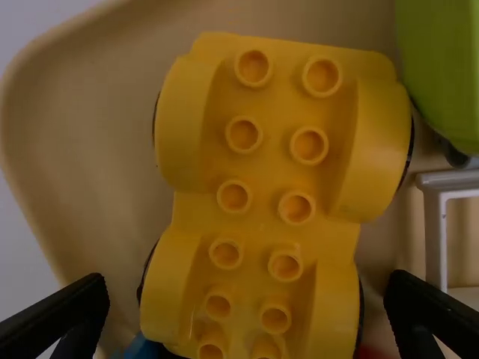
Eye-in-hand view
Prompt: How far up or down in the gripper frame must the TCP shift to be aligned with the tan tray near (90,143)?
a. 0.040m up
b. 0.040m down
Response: a

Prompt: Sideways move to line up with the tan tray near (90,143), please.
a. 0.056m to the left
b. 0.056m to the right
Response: a

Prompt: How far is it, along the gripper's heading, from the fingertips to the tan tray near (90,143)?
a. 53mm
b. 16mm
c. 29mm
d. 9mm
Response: c

